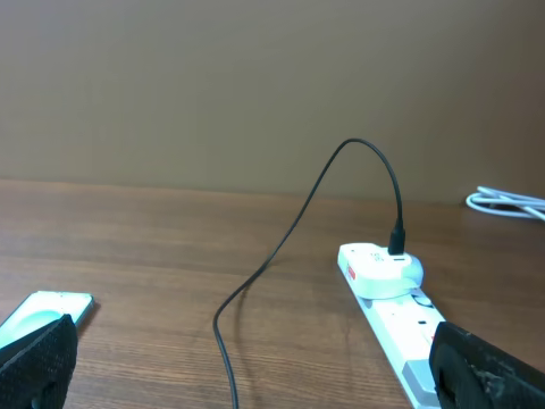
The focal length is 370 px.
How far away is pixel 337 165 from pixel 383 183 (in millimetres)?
86

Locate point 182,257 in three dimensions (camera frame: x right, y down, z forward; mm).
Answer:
(-113, 66, 457)

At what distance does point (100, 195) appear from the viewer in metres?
0.606

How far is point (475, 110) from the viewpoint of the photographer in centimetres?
58.7

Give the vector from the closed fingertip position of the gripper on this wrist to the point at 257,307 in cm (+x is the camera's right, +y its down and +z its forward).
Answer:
(-1.1, 7.2, 28.7)

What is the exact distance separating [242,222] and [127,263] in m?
0.177

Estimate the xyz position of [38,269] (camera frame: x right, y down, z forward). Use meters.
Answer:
(-0.275, 0.077, 0.415)

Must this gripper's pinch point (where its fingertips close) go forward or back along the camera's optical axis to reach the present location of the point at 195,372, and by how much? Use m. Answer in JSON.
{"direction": "forward", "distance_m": 0.208}

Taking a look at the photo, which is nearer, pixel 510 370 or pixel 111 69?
pixel 510 370

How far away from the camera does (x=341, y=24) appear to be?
1.754ft

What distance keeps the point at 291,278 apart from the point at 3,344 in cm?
28.4

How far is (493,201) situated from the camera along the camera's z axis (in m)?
0.627

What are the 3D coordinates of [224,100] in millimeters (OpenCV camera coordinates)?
(-78, -167, 588)

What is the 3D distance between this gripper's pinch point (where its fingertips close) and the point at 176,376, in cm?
24.1

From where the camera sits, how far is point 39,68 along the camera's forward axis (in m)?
0.571

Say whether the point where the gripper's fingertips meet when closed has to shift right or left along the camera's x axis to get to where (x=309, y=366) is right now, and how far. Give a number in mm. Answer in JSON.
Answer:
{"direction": "right", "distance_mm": 36}

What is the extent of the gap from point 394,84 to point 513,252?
29.2cm

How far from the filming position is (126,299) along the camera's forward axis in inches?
14.95

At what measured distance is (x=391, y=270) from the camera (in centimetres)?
35.6

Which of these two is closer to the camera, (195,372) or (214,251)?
(195,372)

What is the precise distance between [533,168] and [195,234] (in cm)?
56.0

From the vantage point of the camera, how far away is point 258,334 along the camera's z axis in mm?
347

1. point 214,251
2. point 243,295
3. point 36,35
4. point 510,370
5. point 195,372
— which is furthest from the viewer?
point 36,35

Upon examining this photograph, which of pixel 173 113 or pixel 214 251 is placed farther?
pixel 173 113

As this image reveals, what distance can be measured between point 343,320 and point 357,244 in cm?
10.8

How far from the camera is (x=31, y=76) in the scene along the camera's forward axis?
1.891 feet

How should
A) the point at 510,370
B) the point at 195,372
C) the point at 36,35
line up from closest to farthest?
the point at 510,370, the point at 195,372, the point at 36,35
